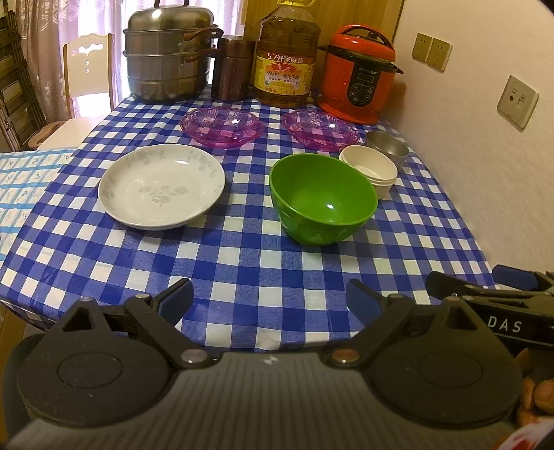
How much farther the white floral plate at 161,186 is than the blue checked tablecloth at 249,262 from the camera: 2.8 inches.
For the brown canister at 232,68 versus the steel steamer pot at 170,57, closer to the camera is the steel steamer pot.
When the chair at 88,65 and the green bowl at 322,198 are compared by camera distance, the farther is the chair.
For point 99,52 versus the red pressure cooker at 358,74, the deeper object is point 99,52.
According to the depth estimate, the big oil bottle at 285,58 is 23.1 inches from the camera.
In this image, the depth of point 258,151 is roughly 20.7 inches.
